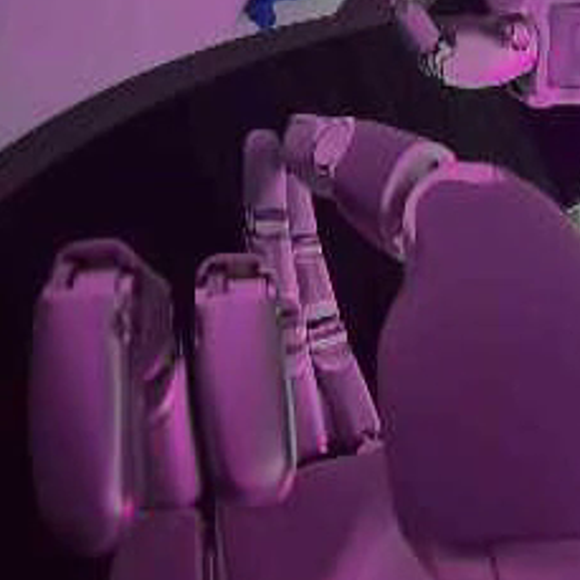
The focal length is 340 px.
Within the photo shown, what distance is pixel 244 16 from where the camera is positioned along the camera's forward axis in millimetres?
241

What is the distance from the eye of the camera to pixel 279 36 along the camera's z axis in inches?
13.08

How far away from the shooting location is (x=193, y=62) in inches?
10.59

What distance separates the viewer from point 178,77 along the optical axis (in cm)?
27.2

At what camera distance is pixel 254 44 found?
0.313 metres

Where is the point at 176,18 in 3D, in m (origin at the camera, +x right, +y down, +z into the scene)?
(-0.081, -0.133, 0.191)

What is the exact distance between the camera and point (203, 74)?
0.295 metres

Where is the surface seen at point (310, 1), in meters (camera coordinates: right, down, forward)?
(0.008, -0.221, 0.285)

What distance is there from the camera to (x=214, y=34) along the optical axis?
9.29 inches

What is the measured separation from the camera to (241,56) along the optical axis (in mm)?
317

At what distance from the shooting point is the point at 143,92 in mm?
251

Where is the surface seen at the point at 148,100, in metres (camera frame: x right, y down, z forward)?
(-0.124, -0.121, 0.263)
